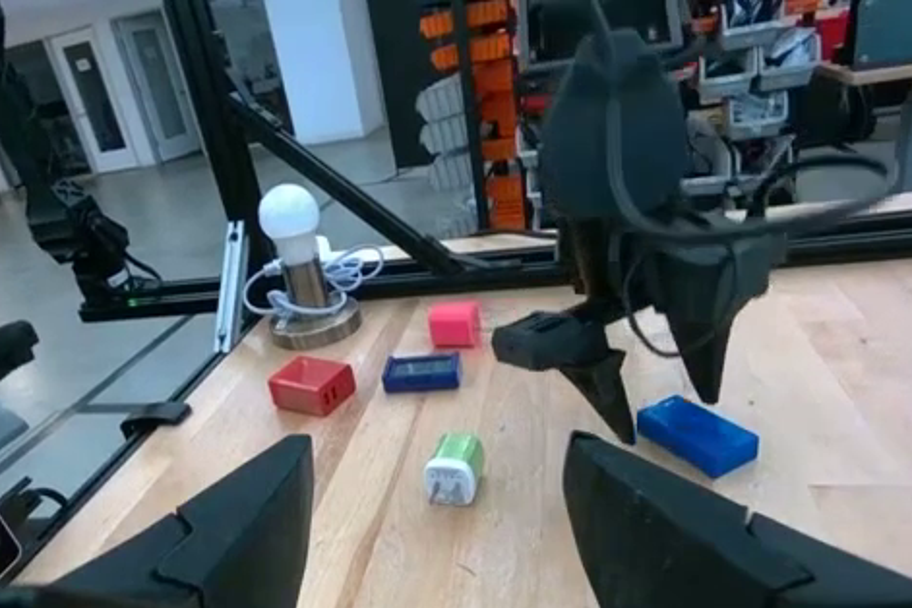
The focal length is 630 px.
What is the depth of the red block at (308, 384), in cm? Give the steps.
True span ≈ 6.8 cm
Edges: (270, 377), (351, 393)
Span in the image = √((351 − 270)² + (393 − 377)²) = 83 px
Depth = focal length × true span ÷ span in the image = 630 × 6.8 ÷ 83 = 51.6 cm
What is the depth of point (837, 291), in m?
0.522
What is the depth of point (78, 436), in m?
2.290
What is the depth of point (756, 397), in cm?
41.5
